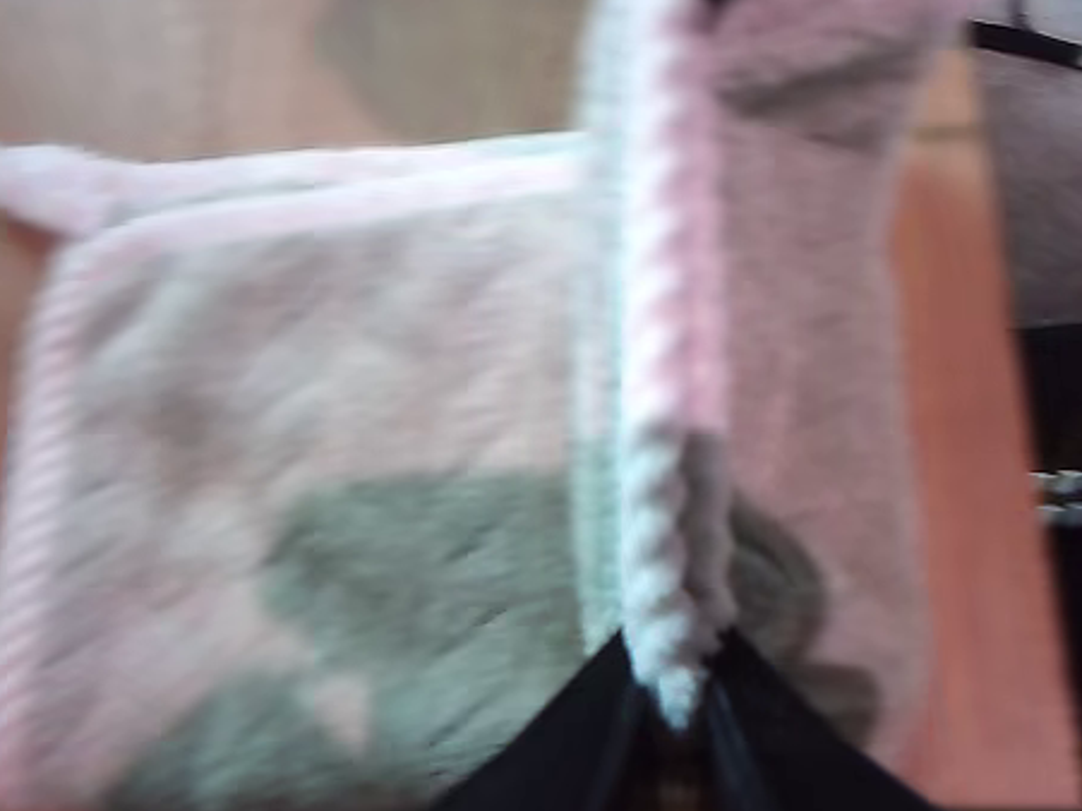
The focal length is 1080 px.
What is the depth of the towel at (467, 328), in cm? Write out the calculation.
Real size ≈ 18.8 cm
Edge pixels: (25, 347), (893, 310)
Size in pixels = sqrt((893 - 25)^2 + (347 - 310)^2) = 869 px
Distance from the camera = focal length * real size / size in pixels = 1080 * 18.8 / 869 = 23.4 cm
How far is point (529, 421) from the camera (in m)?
0.220
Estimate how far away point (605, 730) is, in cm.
9.9
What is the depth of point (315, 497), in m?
0.222
